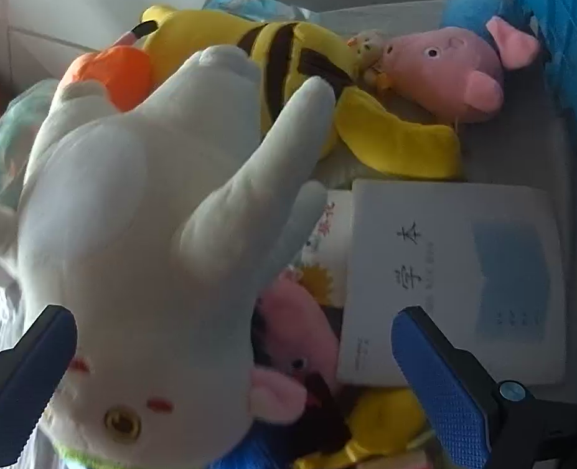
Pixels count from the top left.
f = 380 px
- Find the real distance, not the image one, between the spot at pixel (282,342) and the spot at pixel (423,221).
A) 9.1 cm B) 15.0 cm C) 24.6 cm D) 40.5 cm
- B) 15.0 cm
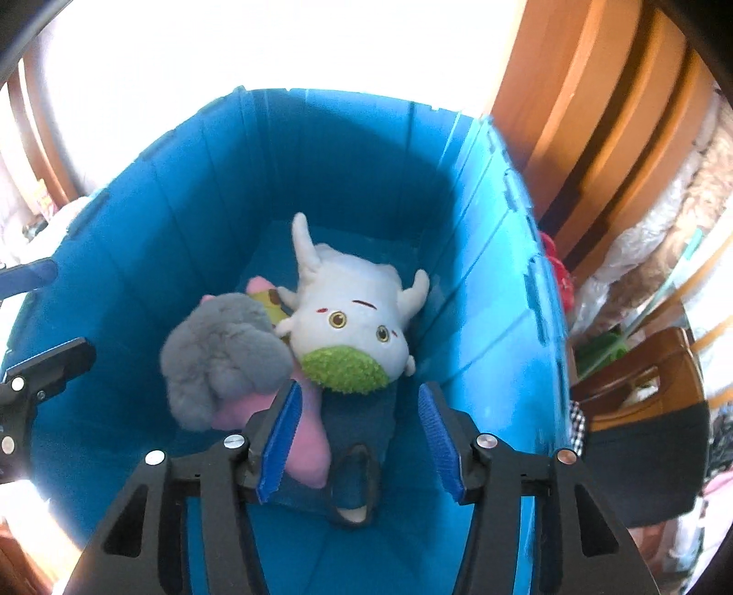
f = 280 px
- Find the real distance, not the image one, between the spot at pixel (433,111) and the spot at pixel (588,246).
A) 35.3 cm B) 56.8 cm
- B) 56.8 cm
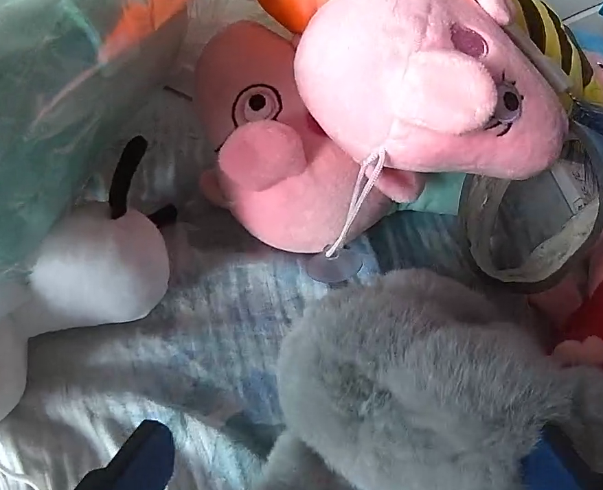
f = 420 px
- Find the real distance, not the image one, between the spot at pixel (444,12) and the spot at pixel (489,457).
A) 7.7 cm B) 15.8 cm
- B) 15.8 cm
